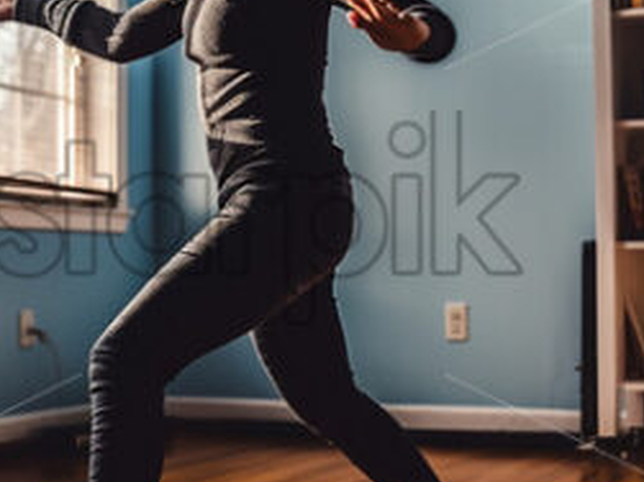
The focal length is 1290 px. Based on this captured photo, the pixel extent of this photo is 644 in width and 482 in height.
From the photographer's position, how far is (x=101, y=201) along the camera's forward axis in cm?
444

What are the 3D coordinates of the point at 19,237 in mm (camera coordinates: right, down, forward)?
(-944, -12, 3984)

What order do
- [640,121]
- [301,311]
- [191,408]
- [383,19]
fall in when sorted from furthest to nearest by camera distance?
[191,408]
[640,121]
[301,311]
[383,19]

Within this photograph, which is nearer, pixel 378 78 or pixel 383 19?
pixel 383 19

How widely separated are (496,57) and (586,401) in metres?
1.18

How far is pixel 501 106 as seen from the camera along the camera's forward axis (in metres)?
4.38

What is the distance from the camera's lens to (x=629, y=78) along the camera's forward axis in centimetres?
409

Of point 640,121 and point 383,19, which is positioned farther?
point 640,121

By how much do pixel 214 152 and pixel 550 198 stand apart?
271cm

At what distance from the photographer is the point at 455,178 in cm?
444

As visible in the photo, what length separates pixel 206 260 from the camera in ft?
5.45

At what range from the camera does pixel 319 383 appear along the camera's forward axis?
1.93 m

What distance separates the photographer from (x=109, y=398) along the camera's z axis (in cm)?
162

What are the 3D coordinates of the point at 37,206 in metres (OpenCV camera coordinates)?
(-0.91, -0.11, 4.09)

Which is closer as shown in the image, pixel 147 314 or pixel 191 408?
pixel 147 314

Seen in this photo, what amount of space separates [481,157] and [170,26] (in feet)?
8.72

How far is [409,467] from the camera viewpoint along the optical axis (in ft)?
6.62

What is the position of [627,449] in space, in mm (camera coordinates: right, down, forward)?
(917, 629, 3949)

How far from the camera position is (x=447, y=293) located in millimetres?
4443

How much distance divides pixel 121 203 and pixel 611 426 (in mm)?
1842

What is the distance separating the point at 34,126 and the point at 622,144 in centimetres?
186

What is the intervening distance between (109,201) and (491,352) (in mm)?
1416

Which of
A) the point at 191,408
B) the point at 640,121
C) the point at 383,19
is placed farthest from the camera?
the point at 191,408
